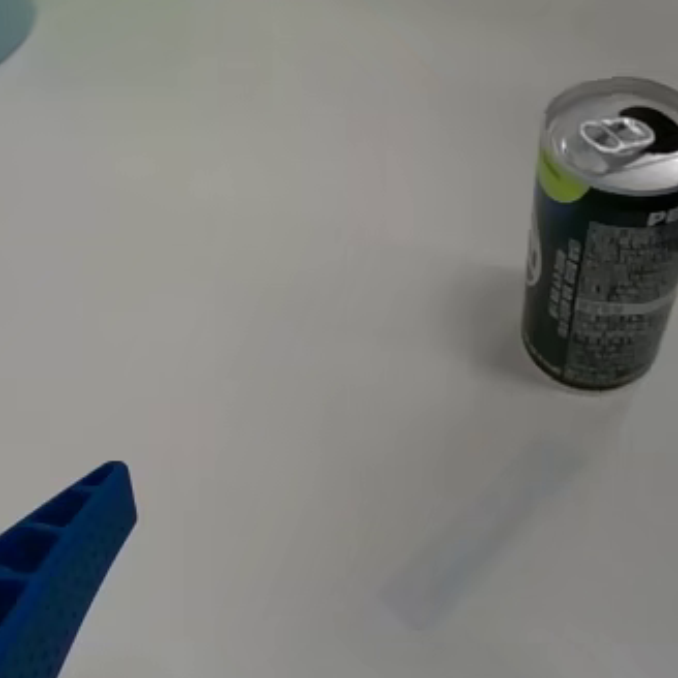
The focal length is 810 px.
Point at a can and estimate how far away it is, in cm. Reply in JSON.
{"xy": [614, 259], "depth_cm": 24.2}
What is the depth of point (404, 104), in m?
0.416
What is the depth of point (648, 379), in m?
0.300
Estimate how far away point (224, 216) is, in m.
0.367
